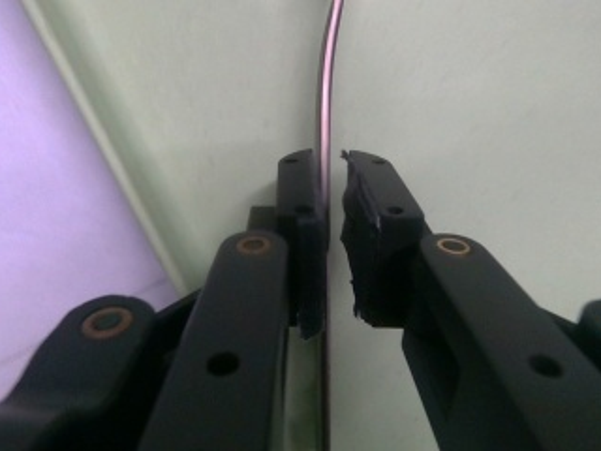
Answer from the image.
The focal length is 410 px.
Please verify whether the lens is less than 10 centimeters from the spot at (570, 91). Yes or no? No.
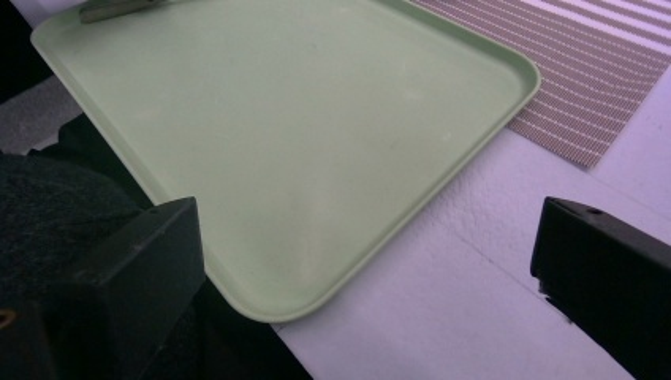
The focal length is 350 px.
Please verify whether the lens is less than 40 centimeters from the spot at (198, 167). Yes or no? Yes.
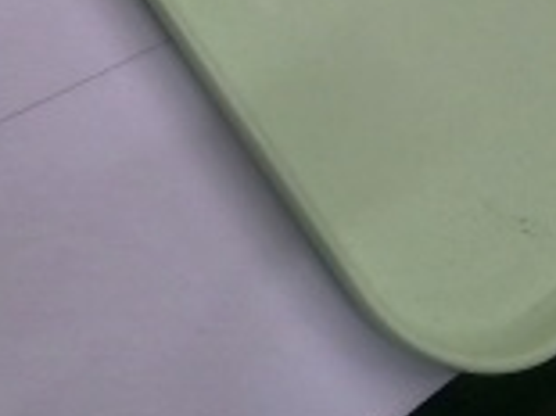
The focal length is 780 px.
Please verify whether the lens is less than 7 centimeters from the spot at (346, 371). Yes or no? No.
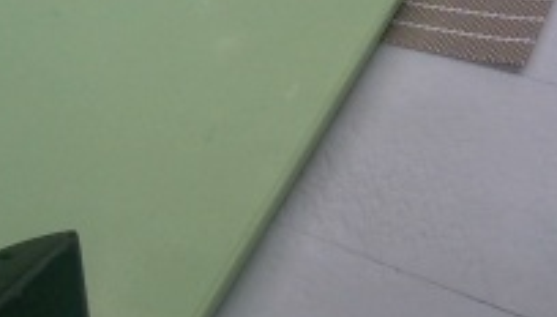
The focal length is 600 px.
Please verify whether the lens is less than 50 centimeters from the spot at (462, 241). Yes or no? Yes.
